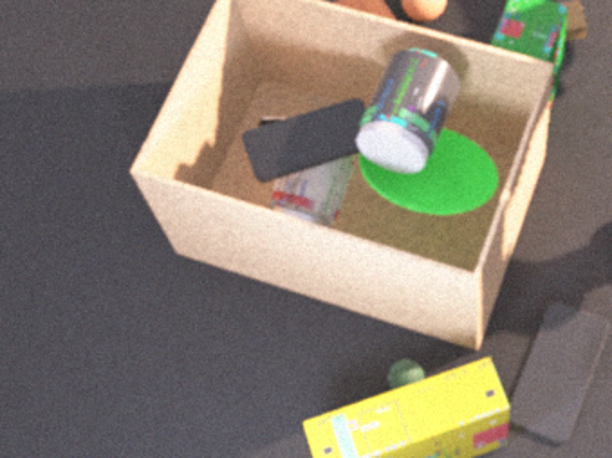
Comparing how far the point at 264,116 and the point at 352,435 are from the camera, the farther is the point at 264,116.
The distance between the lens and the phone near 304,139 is 4.4 feet.
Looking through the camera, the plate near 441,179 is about 4.4 feet away.
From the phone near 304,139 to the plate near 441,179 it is 0.5 feet.
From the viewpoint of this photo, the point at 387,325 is 4.6 feet away.
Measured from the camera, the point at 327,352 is 4.6 feet away.
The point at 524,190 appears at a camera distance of 4.5 feet.
